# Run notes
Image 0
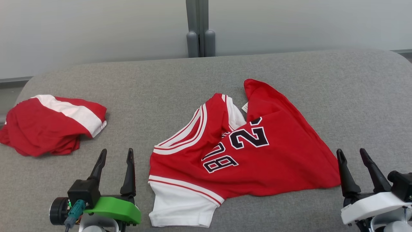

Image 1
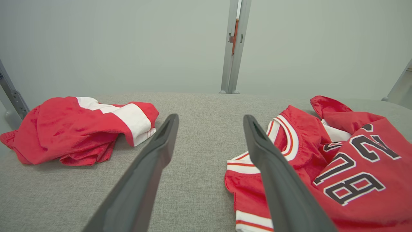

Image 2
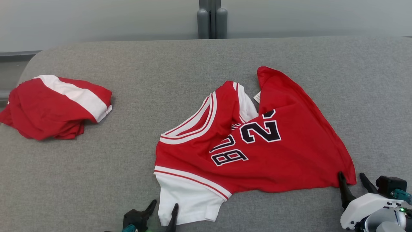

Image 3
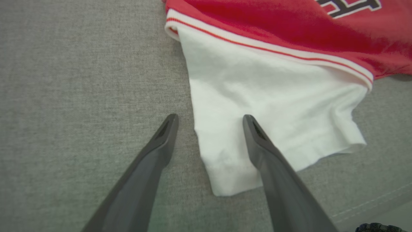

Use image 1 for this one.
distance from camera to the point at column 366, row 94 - 34in
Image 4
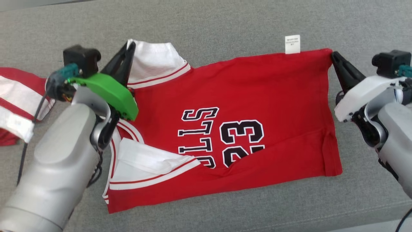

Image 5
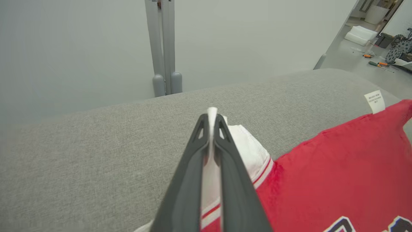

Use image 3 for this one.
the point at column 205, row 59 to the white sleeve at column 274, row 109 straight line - 2in
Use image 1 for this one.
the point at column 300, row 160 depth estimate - 9in
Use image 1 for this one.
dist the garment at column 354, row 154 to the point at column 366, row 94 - 39in
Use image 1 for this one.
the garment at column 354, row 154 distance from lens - 8in
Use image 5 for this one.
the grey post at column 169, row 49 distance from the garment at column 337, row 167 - 20in
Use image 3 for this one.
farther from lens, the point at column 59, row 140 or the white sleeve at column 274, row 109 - the white sleeve at column 274, row 109
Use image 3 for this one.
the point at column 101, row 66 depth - 4in
